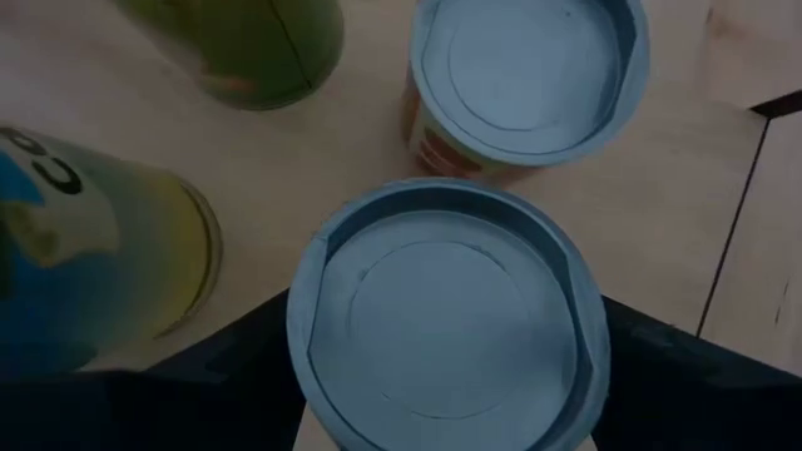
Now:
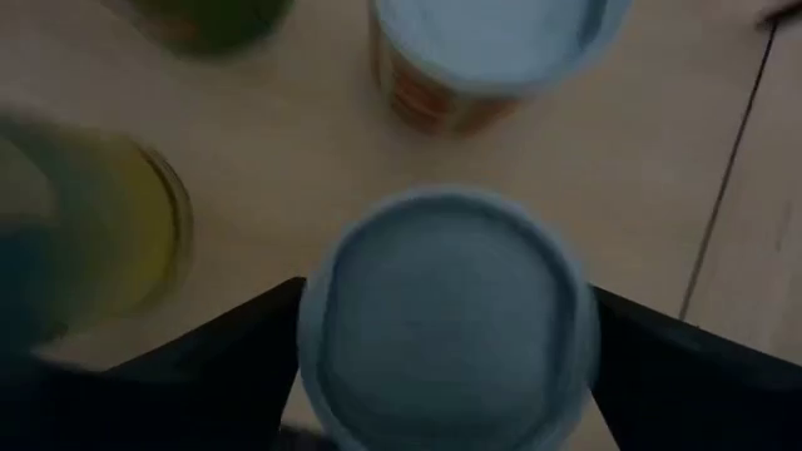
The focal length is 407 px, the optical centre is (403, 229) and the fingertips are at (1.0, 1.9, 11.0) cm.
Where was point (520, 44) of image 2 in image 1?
[543, 122]
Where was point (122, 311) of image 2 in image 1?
[148, 335]
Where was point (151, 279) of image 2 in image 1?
[179, 307]
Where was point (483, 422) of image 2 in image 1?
out of view
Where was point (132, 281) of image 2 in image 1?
[164, 308]
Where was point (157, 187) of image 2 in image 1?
[196, 221]
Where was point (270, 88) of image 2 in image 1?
[306, 138]
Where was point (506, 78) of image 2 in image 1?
[529, 150]
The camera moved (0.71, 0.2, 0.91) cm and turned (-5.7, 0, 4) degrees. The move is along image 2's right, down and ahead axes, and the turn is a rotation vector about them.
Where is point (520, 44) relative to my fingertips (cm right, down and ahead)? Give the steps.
Same point in image 1: (543, 122)
Lens distortion: small
Without the rotation = (543, 122) rotated by (5.7, 0, -4) degrees = (538, 67)
Parallax in y = 67 - 44 = 23 px
Pixels from centre = 67 - 229 = -162 px
Depth = (focal length * move down - pixels from centre * move ahead) / parallax = (407 * 0.2 - (-162) * 0.91) / 23 = (81.4 - (-147.42)) / 23 = 228.82 / 23 = 9.9 cm
Right of the camera = (x - centre x) * depth / focal length = (520 - 403) * 9.9 / 407 = 2.8 cm
Down from the camera = (y - centre y) * depth / focal length = (44 - 229) * 9.9 / 407 = -4.5 cm
Offset = (right, down, depth) - fingertips = (2.8, -4.5, 9.9) - (1.0, 1.9, 11.0) = (1.8, -6.4, -1.1) cm
Would the fingertips close on that exact spot? no
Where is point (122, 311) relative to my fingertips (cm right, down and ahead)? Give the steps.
Same point in image 1: (148, 335)
Lens distortion: small
Without the rotation = (148, 335) rotated by (5.7, 0, -4) degrees = (160, 310)
Parallax in x = 160 - 122 = 38 px
Pixels from centre = 160 - 403 = -243 px
Depth = (focal length * move right - pixels from centre * move ahead) / parallax = (407 * 0.71 - (-243) * 0.91) / 38 = (288.97 - (-221.13)) / 38 = 510.1 / 38 = 13.4 cm
Right of the camera = (x - centre x) * depth / focal length = (122 - 403) * 13.4 / 407 = -9.3 cm
Down from the camera = (y - centre y) * depth / focal length = (311 - 229) * 13.4 / 407 = 2.7 cm
Offset = (right, down, depth) - fingertips = (-9.3, 2.7, 13.4) - (1.0, 1.9, 11.0) = (-10.3, 0.8, 2.4) cm
Would the fingertips close on that exact spot? no
